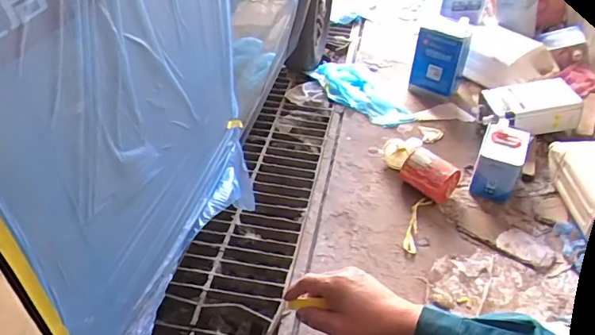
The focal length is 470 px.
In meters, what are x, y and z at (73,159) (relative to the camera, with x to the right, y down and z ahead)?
(-0.224, -0.008, 0.470)

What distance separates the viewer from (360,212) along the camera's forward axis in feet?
4.158

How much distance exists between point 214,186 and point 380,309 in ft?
1.578

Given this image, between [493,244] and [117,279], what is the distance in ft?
3.038

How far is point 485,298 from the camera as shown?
1.100m

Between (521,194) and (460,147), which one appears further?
(460,147)

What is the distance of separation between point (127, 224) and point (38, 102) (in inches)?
10.30

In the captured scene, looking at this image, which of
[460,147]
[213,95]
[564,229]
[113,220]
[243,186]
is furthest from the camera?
[460,147]

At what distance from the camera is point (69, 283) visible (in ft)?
1.663

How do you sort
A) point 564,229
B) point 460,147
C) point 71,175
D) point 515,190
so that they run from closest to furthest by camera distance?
point 71,175 < point 564,229 < point 515,190 < point 460,147

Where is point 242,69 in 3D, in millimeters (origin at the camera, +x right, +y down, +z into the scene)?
(-188, -334, 1604)

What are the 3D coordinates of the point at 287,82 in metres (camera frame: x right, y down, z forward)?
(-0.036, -0.309, 1.700)

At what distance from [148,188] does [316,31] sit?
1.260 meters

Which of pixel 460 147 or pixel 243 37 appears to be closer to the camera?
pixel 460 147

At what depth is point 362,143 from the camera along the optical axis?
1.479 meters

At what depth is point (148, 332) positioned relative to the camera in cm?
74.2

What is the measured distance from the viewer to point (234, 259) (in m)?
1.108

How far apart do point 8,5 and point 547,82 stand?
1.534 metres

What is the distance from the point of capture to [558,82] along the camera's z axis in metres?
1.507

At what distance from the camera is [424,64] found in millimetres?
1610

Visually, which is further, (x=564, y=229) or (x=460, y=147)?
(x=460, y=147)

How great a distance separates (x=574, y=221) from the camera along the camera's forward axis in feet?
4.042

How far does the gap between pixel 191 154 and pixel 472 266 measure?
75.5cm
